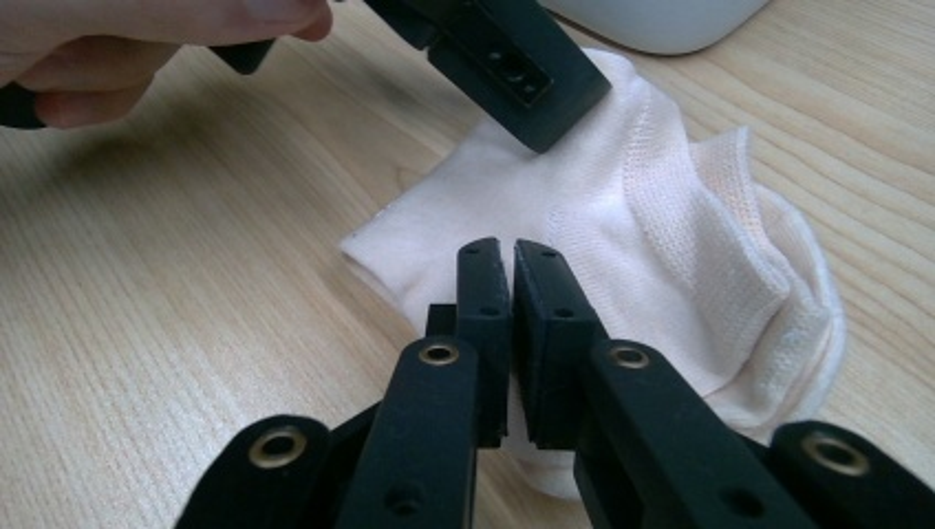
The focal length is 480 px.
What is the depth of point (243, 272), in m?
0.128
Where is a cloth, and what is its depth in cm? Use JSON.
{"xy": [689, 247], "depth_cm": 9.4}
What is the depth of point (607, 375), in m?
0.062
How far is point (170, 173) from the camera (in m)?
0.147
